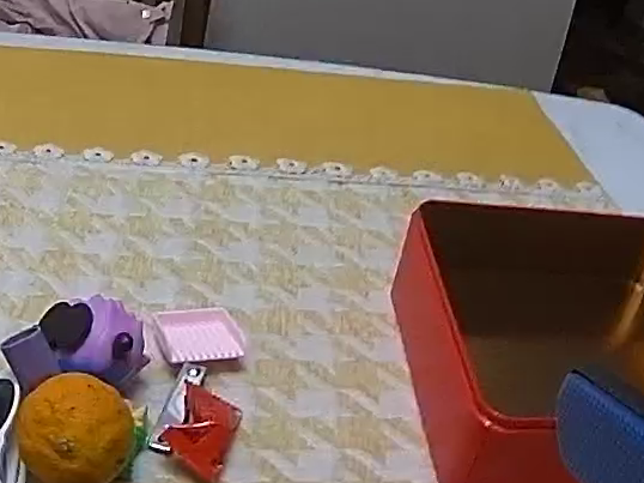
- what depth is the purple toy at x=97, y=336 at
In centimeters, please. Just the number.
= 41.9
- Can you tell whether the purple toy at x=97, y=336 is broader than 10 centimetres? Yes or no?
= no
- Find the real distance, not the image one, between the purple toy at x=97, y=336 and the pink tray at x=204, y=336. In centimeters, please. Just the number.
= 8.4
